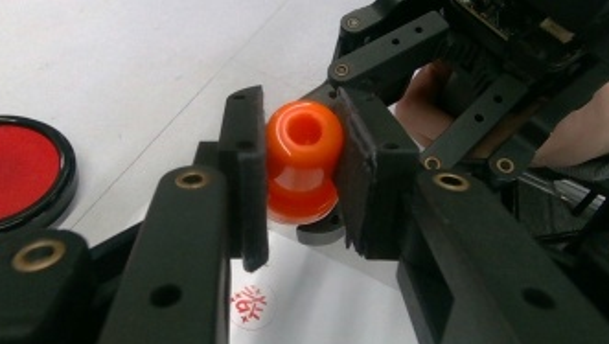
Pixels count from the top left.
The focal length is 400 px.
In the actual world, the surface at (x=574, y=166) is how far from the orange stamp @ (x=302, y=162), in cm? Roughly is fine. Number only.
18
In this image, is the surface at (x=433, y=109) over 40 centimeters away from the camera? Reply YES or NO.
NO
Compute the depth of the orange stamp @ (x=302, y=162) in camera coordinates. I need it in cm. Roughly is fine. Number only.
10
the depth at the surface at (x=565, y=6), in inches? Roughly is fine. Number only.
5
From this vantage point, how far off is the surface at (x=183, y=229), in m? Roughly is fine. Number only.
0.06
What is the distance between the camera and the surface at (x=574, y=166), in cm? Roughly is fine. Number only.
21
